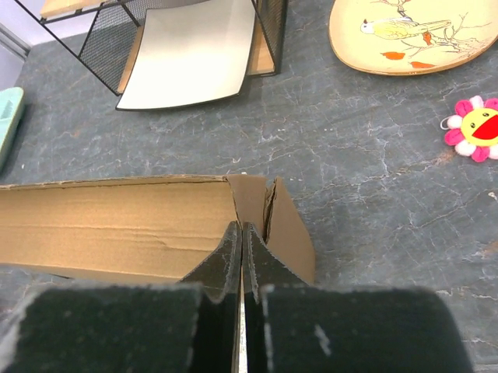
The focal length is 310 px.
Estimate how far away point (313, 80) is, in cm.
41.6
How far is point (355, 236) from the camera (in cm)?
32.4
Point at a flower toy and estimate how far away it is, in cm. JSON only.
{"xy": [472, 134], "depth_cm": 30.3}
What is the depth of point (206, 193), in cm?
18.9
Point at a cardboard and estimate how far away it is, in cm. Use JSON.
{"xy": [132, 229], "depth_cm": 20.1}
